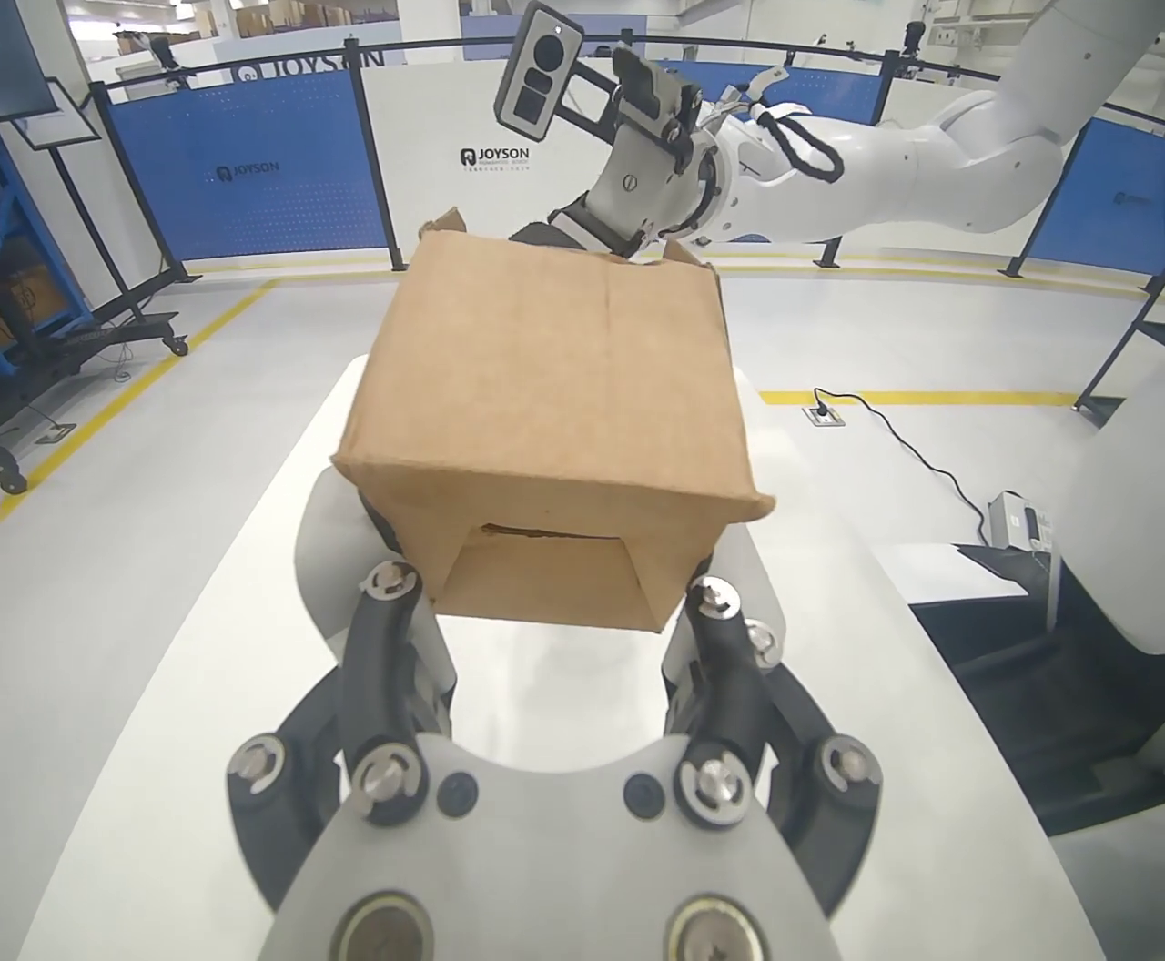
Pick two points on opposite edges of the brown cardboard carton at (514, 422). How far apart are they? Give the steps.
True size ≈ 7.6 cm
Endpoints: (354, 401), (746, 453)
Size in pixels = √((746 - 354)² + (453 - 401)²) = 395 px
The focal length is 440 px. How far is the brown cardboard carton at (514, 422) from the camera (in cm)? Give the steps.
Distance from the camera = focal length × true size / size in pixels = 440 × 7.6 / 395 = 8.5 cm
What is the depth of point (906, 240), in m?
3.014
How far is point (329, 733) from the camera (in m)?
0.077
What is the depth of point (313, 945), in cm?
4.3
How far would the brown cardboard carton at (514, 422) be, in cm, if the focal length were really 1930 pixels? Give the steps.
Distance from the camera = focal length × true size / size in pixels = 1930 × 7.6 / 395 = 37.1 cm
